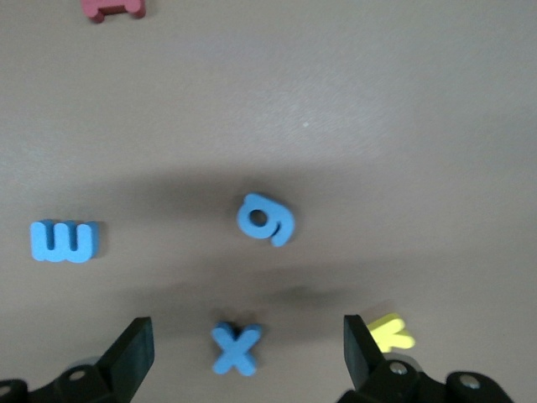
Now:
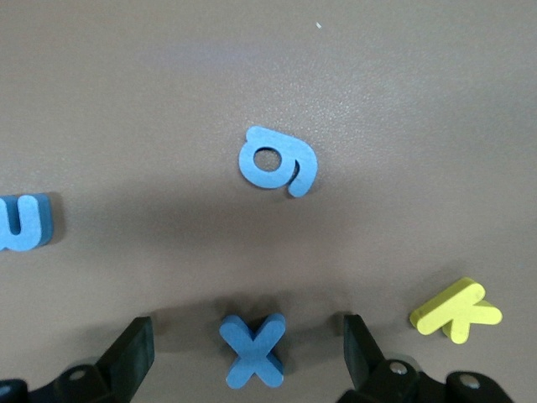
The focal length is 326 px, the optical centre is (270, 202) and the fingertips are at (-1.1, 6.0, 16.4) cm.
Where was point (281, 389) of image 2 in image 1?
[252, 378]
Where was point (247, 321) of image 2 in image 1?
[232, 327]
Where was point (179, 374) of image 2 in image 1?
[178, 359]
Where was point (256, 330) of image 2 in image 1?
[238, 334]
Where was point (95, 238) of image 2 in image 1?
[129, 257]
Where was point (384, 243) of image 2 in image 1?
[338, 282]
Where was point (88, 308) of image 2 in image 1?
[116, 304]
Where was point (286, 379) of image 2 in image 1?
[257, 370]
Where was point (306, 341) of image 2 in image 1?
[274, 345]
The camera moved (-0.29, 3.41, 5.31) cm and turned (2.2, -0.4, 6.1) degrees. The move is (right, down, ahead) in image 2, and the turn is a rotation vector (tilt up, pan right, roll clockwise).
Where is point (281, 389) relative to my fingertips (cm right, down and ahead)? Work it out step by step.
Match in image 1: (252, 378)
Lens distortion: small
Without the rotation = (252, 378) rotated by (-2.2, 0.4, -6.1) degrees = (274, 395)
Disparity in x = 274 - 281 = -7 px, too small to triangulate
Estimated depth: about 15.3 cm
Right of the camera = (x - centre x) * depth / focal length = (281 - 270) * 15.3 / 326 = 0.5 cm
Down from the camera = (y - centre y) * depth / focal length = (389 - 202) * 15.3 / 326 = 8.8 cm
From the fingertips = (right, down, depth) - fingertips = (0.5, 8.8, 15.3) - (-1.1, 6.0, 16.4) = (1.6, 2.8, -1.1) cm
Between the fingers? no
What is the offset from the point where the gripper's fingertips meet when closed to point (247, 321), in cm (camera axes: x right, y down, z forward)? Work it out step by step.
Match in image 1: (232, 327)
Lens distortion: small
Without the rotation = (232, 327) rotated by (-2.2, 0.4, -6.1) degrees = (248, 345)
Disparity in y = 345 - 321 = 24 px
Pixels from centre = 345 - 202 = 143 px
Depth = (focal length * move down - pixels from centre * move ahead) / disparity = (326 * 3.41 - 143 * 5.31) / 24 = (1111.66 - 759.33) / 24 = 352.33 / 24 = 14.7 cm
Right of the camera = (x - centre x) * depth / focal length = (247 - 270) * 14.7 / 326 = -1.0 cm
Down from the camera = (y - centre y) * depth / focal length = (321 - 202) * 14.7 / 326 = 5.4 cm
From the fingertips = (right, down, depth) - fingertips = (-1.0, 5.4, 14.7) - (-1.1, 6.0, 16.4) = (0.1, -0.6, -1.7) cm
Between the fingers? yes
